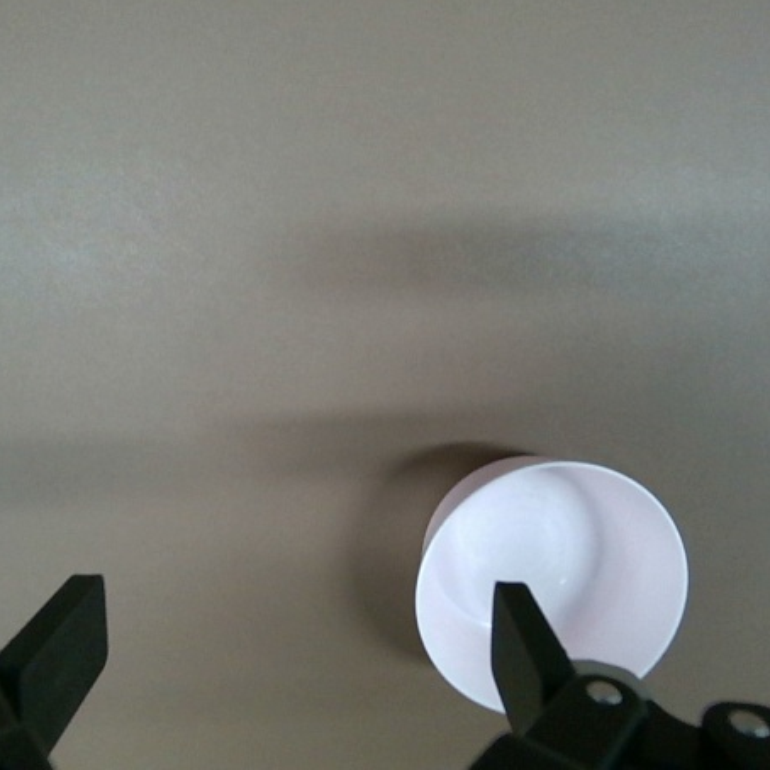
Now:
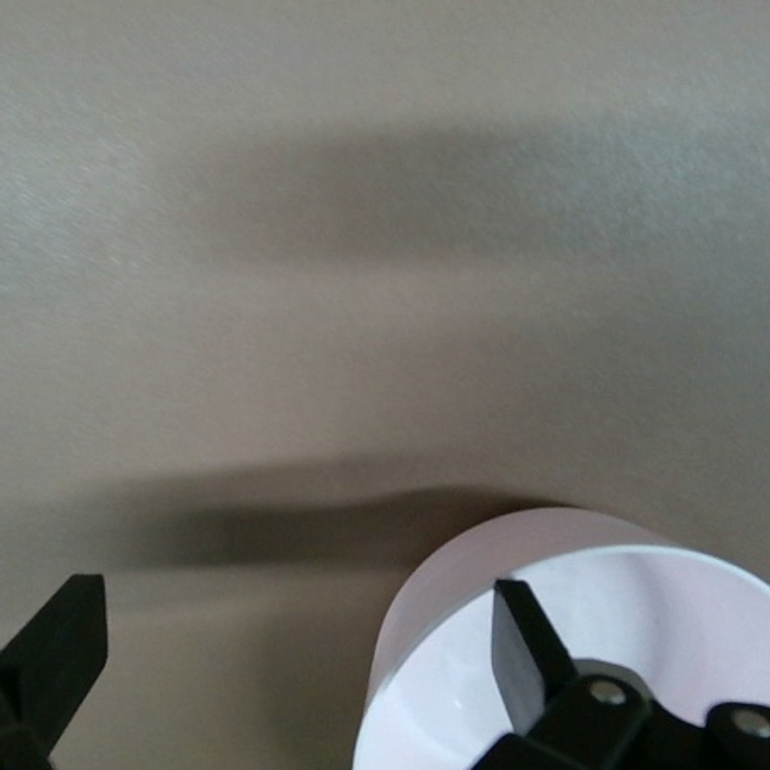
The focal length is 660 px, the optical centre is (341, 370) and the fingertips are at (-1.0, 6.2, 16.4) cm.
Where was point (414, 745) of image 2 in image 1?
[444, 607]
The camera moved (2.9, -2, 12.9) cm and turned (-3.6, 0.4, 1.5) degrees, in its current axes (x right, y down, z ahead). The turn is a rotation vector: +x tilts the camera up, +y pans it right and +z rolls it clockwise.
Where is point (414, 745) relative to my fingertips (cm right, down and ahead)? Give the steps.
Match in image 1: (444, 607)
Lens distortion: small
Without the rotation = (444, 607) rotated by (3.6, -0.4, -1.5) degrees = (443, 558)
Parallax in y = 558 − 745 = -187 px
Pixels from centre = 558 − 370 = 188 px
Depth = (focal length × move down − pixels from centre × move ahead) ÷ parallax = (660 × (-2) − 188 × 12.9) ÷ (-187) = (-1320 − 2425.2) ÷ (-187) = -3745.2 ÷ (-187) = 20.0 cm
Right of the camera ≈ 2.3 cm
Down from the camera ≈ 11.5 cm
Offset = (right, down, depth) − fingertips = (2.3, 11.5, 20.0) − (-1.0, 6.2, 16.4) = (3.3, 5.3, 3.6) cm
Would closing now pinch that exact spot? no
